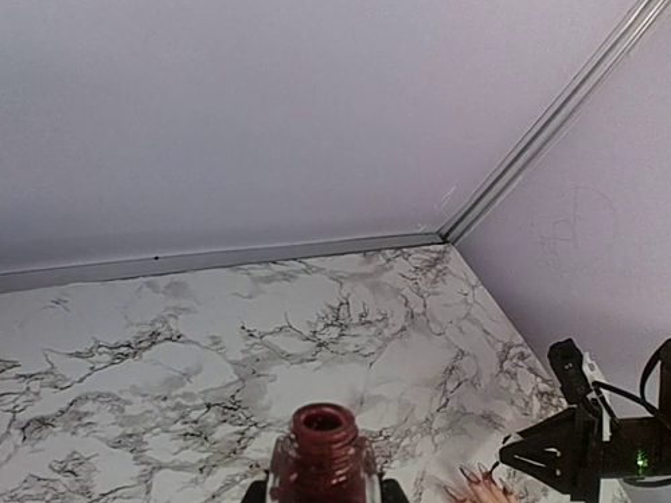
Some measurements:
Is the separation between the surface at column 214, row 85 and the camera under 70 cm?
yep
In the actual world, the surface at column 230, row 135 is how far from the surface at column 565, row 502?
Best guess: 58.0 cm.
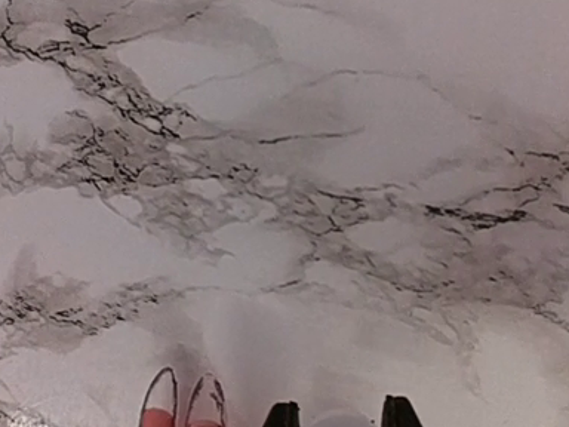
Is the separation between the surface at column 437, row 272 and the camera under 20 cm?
yep
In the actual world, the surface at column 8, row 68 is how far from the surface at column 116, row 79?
Best guess: 5.7 cm.
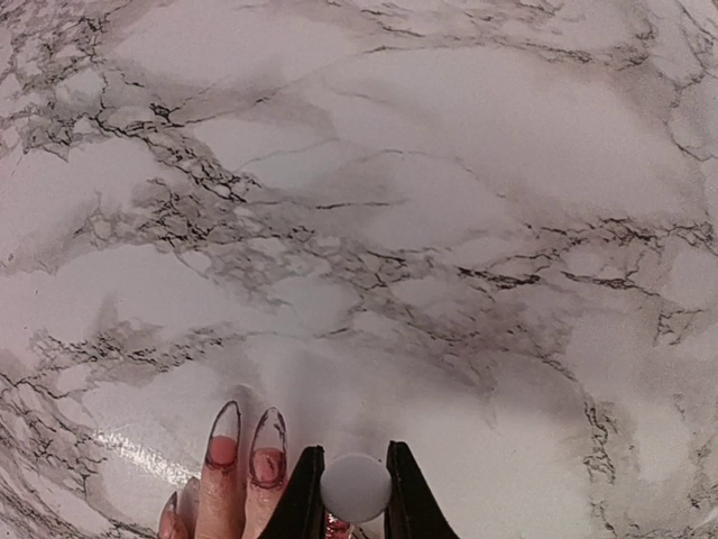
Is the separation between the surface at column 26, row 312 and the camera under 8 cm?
nope
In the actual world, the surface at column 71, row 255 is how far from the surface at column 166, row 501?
Best guess: 12.2 cm.
